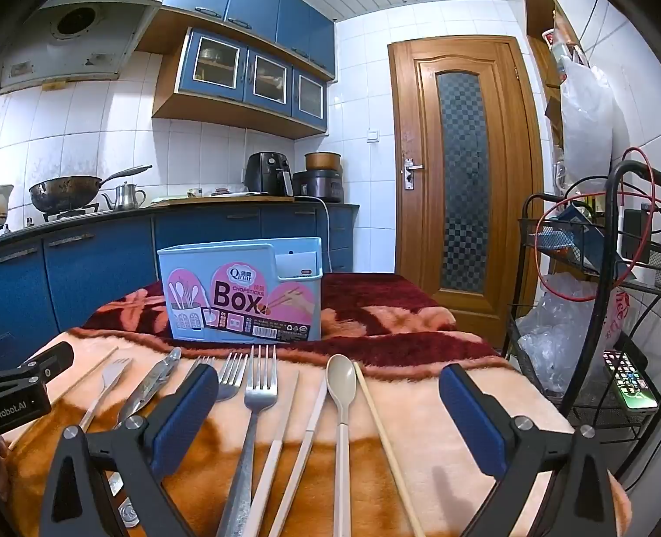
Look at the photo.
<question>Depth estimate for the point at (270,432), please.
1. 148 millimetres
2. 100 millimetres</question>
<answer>1.</answer>
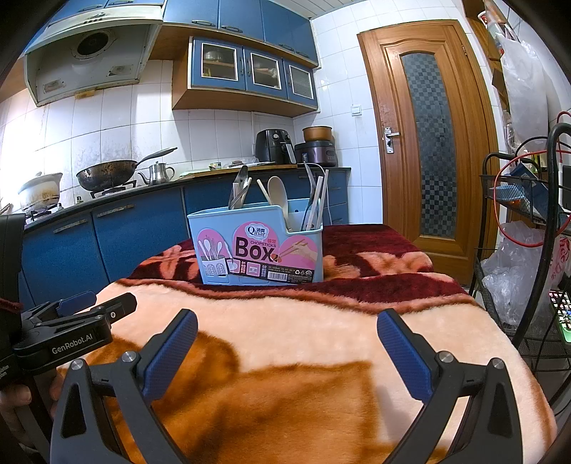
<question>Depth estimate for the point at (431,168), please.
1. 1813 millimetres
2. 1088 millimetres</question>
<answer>2.</answer>
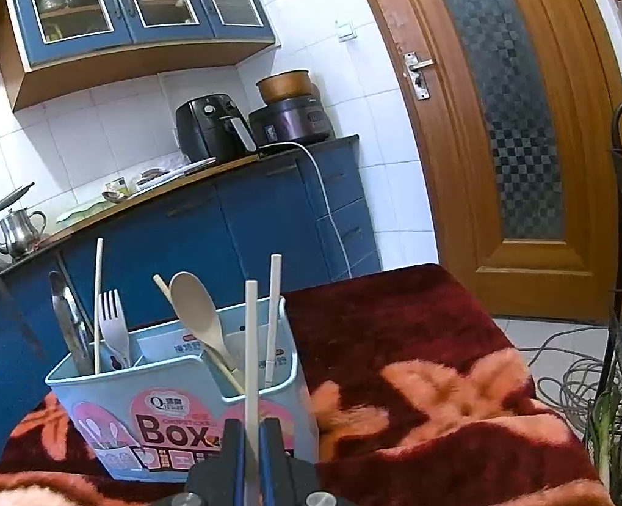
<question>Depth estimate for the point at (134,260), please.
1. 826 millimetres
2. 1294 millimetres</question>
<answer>1.</answer>
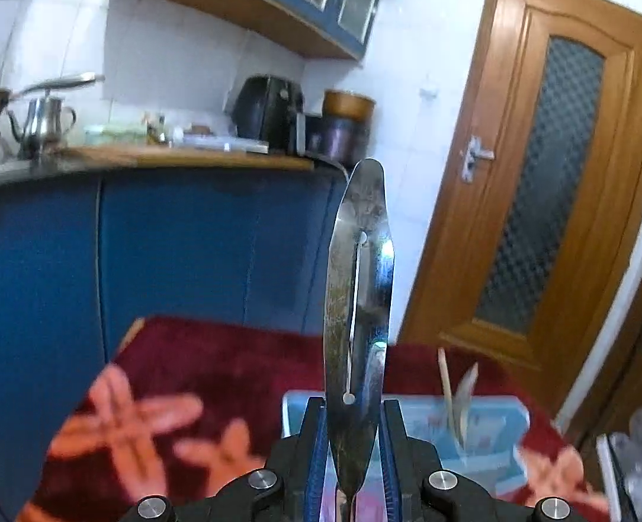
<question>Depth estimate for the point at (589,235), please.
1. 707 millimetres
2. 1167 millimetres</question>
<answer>2.</answer>
